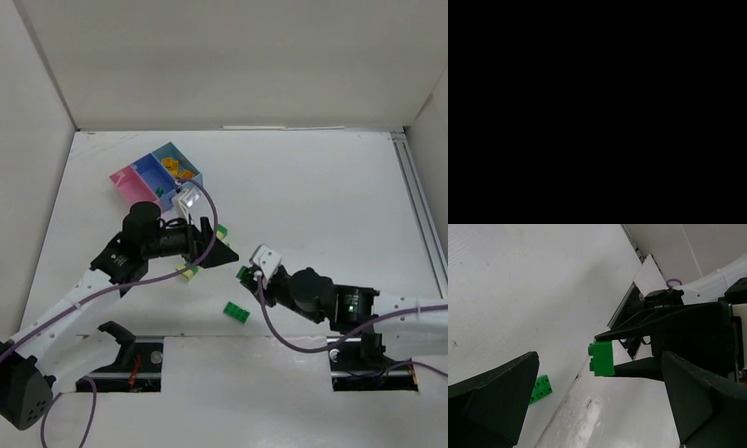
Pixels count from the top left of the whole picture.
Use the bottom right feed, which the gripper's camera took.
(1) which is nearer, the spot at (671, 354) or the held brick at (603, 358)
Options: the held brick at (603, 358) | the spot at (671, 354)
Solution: the spot at (671, 354)
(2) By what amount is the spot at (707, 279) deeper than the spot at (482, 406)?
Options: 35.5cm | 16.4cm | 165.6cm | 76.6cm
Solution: 35.5cm
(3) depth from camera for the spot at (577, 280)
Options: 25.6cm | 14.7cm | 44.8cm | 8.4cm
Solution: 44.8cm
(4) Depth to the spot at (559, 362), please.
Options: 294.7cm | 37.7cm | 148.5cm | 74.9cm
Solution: 37.7cm
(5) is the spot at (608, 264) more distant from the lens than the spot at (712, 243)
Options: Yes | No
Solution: No
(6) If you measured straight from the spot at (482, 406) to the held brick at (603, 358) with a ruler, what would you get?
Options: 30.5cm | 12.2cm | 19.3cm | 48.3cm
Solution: 12.2cm
